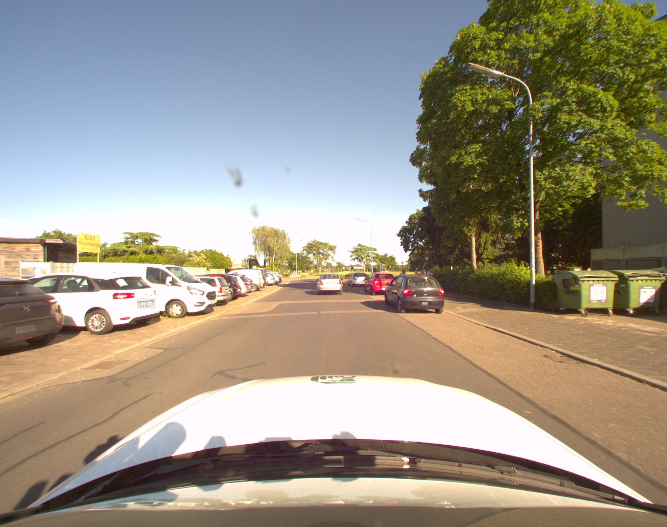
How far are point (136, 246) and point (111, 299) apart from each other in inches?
997

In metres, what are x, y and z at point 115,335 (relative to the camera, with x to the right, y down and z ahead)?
(-5.90, 1.93, 7.35)

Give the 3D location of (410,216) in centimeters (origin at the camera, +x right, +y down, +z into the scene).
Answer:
(1487, -895, 5401)

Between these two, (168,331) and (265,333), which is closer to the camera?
(265,333)

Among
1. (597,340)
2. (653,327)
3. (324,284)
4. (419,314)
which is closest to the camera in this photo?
(597,340)

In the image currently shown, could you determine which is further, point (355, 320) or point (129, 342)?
point (355, 320)

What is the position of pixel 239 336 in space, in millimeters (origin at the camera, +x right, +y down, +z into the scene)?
(-2403, 1831, 6940)

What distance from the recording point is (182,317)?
989cm

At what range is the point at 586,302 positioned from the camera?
8688mm

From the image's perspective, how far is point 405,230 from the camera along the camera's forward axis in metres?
51.9

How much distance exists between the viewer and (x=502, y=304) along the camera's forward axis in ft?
38.2

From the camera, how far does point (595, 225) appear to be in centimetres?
2894

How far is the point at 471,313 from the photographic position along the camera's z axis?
33.7ft

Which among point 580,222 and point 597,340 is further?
point 580,222

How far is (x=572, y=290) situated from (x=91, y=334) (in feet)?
46.6

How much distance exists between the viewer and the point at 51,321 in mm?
5714

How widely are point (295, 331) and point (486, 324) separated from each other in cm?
573

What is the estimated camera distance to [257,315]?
10.5 meters

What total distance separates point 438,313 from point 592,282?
4625mm

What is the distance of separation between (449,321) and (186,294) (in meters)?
8.86

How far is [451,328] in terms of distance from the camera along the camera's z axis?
763cm

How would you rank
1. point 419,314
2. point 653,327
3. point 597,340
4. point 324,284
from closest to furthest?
point 597,340 → point 653,327 → point 419,314 → point 324,284

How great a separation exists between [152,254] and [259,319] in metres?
28.9
